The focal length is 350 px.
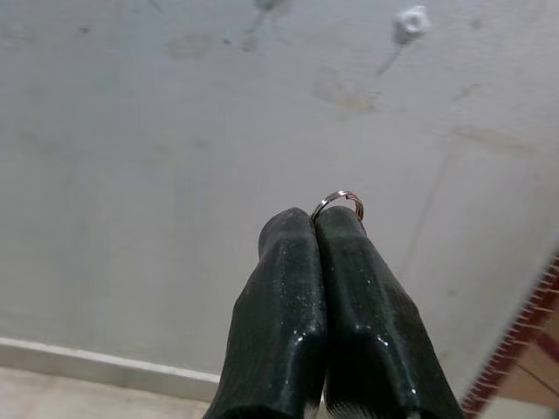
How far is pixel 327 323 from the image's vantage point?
6.2 centimetres

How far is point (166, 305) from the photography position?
0.827 meters

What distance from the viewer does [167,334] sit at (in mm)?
852

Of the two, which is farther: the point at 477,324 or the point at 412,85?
the point at 477,324

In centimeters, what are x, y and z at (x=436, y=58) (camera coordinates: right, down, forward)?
(27.0, -25.5, 61.0)

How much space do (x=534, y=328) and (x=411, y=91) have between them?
613 millimetres

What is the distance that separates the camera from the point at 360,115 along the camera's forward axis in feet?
2.152

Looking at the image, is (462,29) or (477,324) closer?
(462,29)

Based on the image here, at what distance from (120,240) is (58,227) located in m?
0.145

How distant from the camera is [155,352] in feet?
2.854

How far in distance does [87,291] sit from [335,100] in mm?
696

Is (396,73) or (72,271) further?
(72,271)

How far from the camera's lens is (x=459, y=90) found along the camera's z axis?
2.062 feet

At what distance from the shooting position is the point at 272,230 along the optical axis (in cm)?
8.4

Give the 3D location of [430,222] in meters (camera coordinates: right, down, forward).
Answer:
(0.317, 0.034, 0.747)

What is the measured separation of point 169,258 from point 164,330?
0.621ft

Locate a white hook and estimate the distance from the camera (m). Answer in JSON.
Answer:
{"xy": [411, 20], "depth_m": 0.592}

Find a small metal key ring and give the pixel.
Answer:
(340, 200)

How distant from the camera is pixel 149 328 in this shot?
0.848 metres
